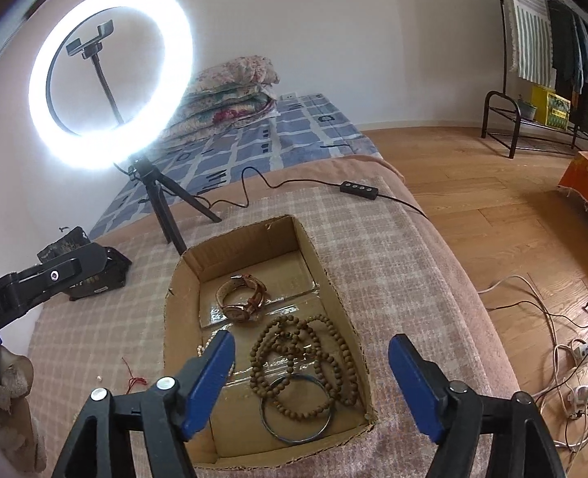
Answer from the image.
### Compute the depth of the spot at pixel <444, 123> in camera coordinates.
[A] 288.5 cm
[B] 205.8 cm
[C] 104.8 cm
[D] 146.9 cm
D

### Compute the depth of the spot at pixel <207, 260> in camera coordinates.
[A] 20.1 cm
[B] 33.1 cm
B

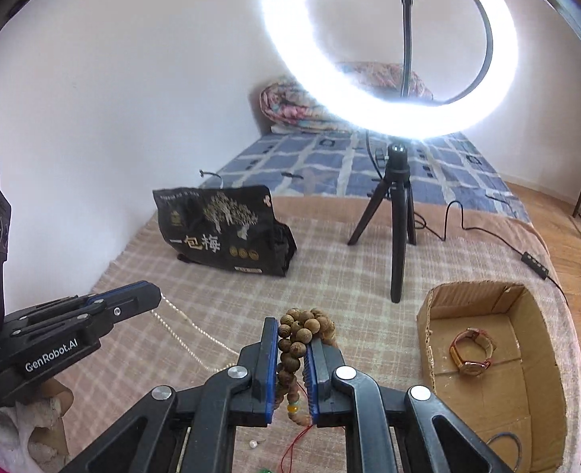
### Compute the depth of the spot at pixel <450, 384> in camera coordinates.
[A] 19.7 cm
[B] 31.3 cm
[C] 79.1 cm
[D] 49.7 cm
A

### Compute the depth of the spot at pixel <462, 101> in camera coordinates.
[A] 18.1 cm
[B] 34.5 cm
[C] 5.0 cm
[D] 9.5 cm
A

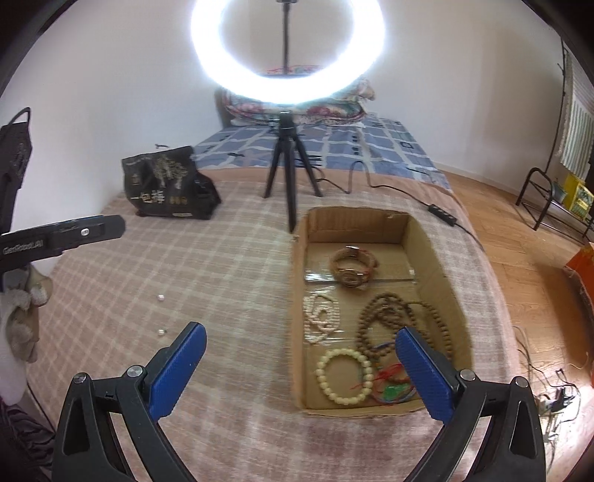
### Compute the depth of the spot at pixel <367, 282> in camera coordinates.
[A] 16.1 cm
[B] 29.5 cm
B

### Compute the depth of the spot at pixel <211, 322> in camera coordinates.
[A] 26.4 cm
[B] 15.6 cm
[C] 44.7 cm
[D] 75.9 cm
A

